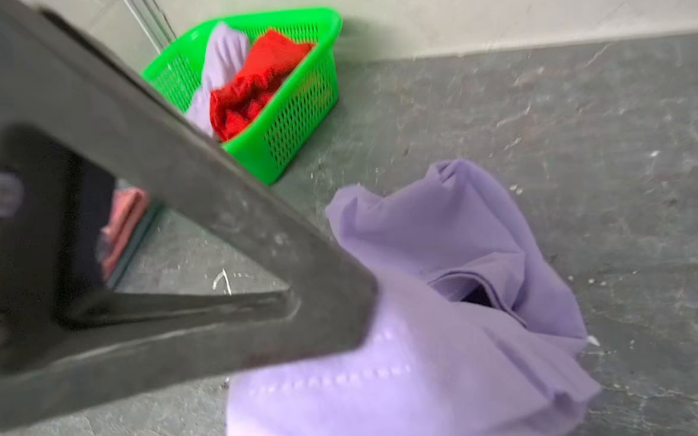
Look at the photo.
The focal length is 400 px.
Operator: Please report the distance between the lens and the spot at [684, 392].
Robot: 26.0 centimetres
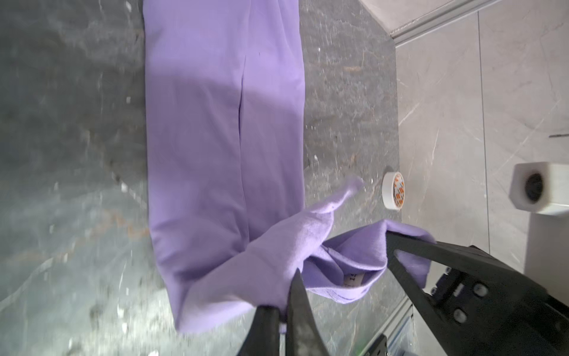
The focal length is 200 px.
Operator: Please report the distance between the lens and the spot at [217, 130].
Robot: 21.0 centimetres
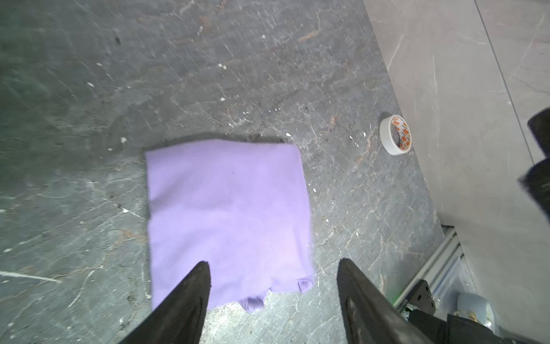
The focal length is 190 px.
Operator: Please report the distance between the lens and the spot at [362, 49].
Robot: 49.1 centimetres
